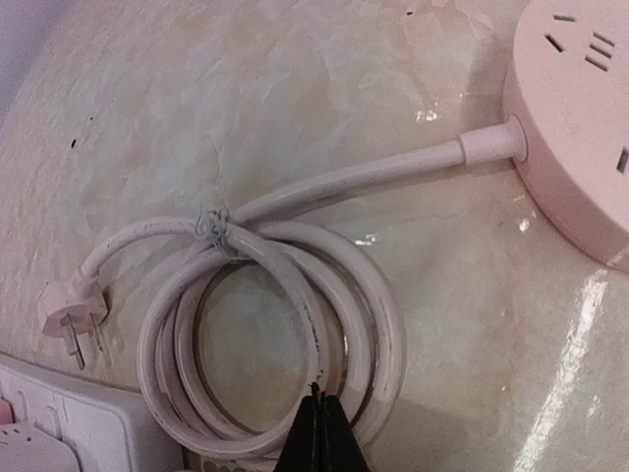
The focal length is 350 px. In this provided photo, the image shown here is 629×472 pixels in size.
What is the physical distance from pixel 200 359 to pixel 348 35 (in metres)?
0.148

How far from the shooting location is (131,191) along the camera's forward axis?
16.0cm

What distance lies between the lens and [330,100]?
0.424ft

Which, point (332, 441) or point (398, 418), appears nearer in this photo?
point (332, 441)

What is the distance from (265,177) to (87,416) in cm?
11.9

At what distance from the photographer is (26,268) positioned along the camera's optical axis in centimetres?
19.5

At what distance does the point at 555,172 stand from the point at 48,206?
0.280 m

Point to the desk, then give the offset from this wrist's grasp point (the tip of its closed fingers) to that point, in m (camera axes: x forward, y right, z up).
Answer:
(246,88), offset (0.052, -0.033, 0.118)

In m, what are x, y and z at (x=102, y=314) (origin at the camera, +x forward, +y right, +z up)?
(0.148, -0.106, -0.039)

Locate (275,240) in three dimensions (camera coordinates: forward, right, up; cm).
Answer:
(12.0, -1.4, -0.1)

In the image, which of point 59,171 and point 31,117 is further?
point 31,117

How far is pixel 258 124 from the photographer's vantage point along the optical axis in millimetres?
139

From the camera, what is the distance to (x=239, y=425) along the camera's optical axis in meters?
0.113

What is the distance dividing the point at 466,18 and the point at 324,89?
0.229ft

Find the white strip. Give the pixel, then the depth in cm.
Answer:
[68, 414], 10.6 cm

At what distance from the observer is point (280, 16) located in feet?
0.500

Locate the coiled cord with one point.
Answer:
(373, 178)

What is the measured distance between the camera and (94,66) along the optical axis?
22.1 centimetres

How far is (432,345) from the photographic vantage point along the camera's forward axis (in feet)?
0.319

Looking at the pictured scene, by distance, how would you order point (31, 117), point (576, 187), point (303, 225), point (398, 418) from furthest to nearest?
point (31, 117), point (303, 225), point (398, 418), point (576, 187)
